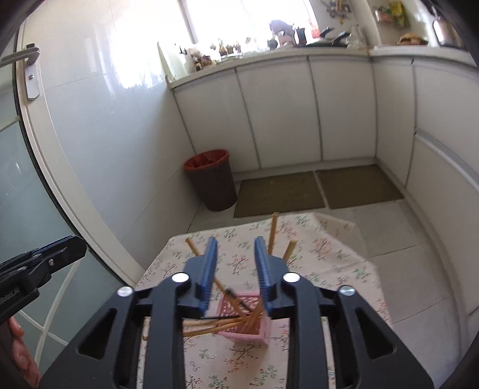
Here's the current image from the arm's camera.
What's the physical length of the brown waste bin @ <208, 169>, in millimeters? 365 mm.
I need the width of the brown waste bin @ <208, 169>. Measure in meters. 0.224 m.
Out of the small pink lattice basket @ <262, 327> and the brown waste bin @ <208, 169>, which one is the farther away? The brown waste bin.
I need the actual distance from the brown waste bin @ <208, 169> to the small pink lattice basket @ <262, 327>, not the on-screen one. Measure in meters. 0.792 m.
